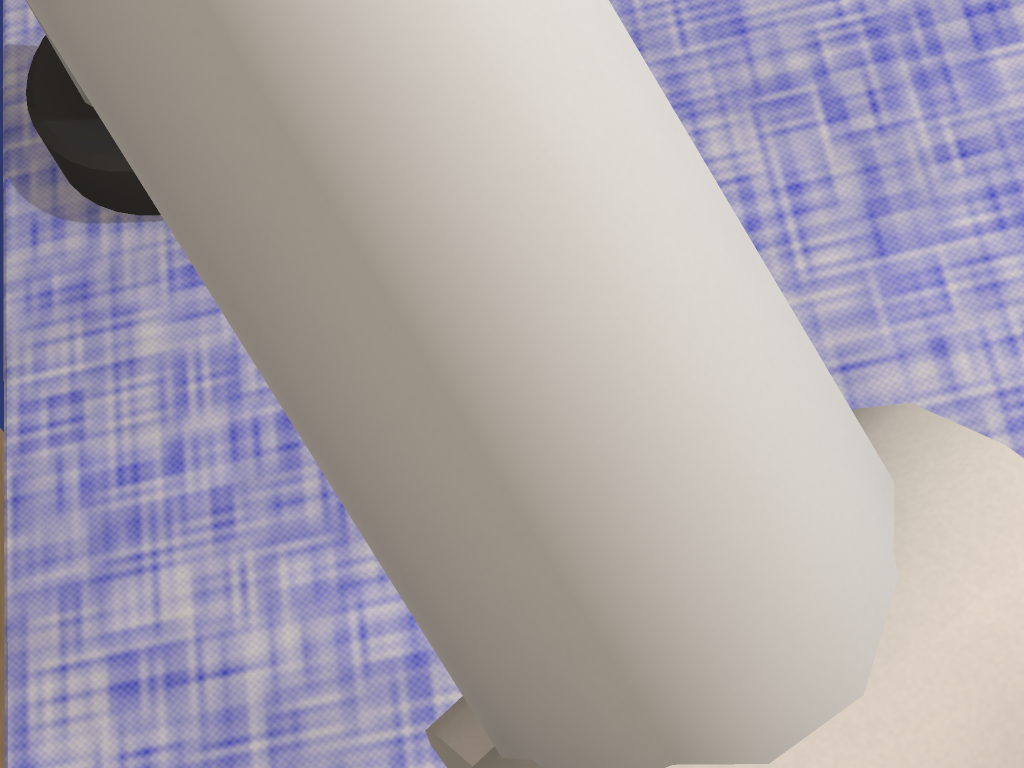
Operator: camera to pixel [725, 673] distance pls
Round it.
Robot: approx. 9in
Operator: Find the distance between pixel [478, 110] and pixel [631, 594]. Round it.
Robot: approx. 2in
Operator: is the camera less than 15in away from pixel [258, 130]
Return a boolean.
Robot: true
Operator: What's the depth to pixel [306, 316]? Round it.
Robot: approx. 9in
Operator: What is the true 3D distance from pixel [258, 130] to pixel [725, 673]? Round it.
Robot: approx. 3in
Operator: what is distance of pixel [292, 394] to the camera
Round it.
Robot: approx. 9in
